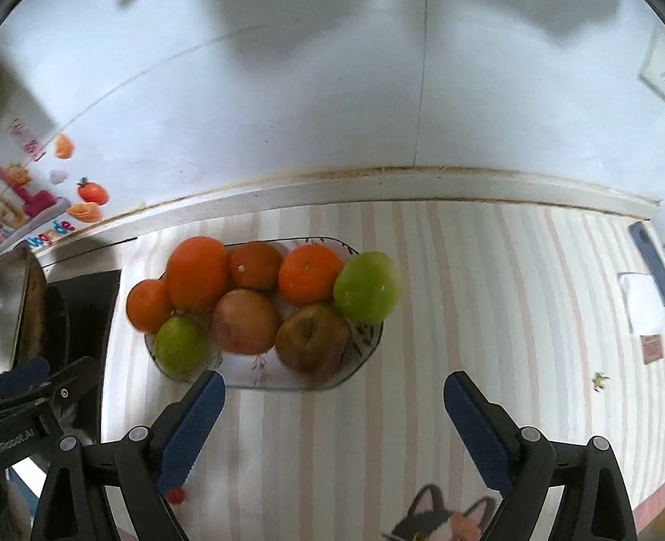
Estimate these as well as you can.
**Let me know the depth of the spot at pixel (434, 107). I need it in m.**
about 0.238 meters

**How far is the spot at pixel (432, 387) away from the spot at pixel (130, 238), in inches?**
about 19.5 inches

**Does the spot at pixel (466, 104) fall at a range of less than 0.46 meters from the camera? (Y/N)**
Y

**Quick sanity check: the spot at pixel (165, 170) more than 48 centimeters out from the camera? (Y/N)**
N

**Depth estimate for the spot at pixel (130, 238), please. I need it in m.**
about 0.396 meters

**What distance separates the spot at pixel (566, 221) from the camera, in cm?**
about 31.0 centimeters

